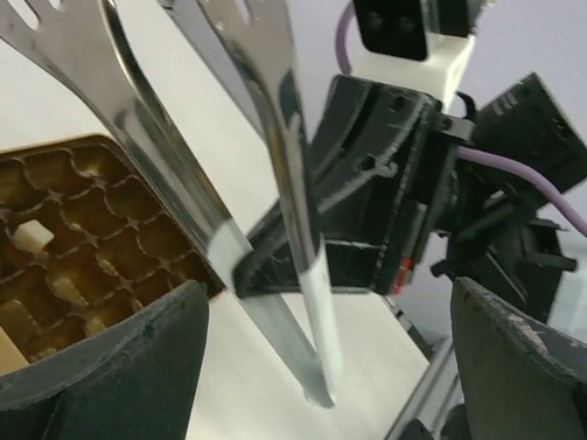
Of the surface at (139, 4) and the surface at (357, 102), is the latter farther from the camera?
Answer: Nope.
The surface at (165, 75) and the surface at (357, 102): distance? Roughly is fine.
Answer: Around 495 millimeters.
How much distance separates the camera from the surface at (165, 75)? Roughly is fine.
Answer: I'd estimate 678 millimeters.
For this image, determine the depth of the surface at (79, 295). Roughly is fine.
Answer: I'd estimate 376 millimeters.
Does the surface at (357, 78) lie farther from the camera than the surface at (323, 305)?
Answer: Yep.
